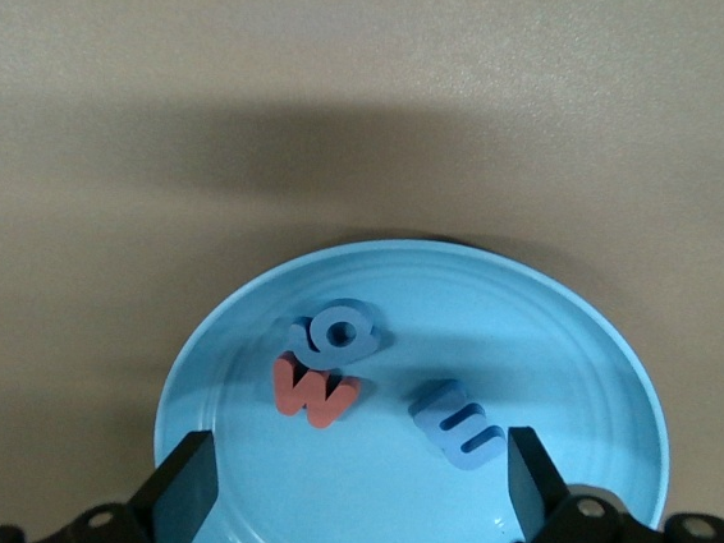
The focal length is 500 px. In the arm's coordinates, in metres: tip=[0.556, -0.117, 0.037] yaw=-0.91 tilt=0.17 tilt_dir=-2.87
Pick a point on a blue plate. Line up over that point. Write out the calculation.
Blue plate: pixel (360, 488)
Going straight down, the gripper lands at: (373, 377)
Gap right in the image ≈ -0.008 m
Gap up in the image ≈ -0.054 m
Image right, in the arm's axes = (cos(yaw), sin(yaw)) = (cos(-0.91), sin(-0.91)) = (0.614, -0.790)
Image up, in the arm's axes = (-sin(yaw), cos(yaw)) = (0.790, 0.614)
Move = gap right × image right + gap up × image up = -0.008 × (0.614, -0.790) + (-0.054) × (0.790, 0.614) = (-0.048, -0.027) m
Target = tip + move = (0.556, -0.117) + (-0.048, -0.027) = (0.508, -0.144) m
Length of the move = √((-0.048)² + (-0.027)²) = 0.055 m
Lined up already (within 0.02 m)? 0.055 ≥ 0.02, so no
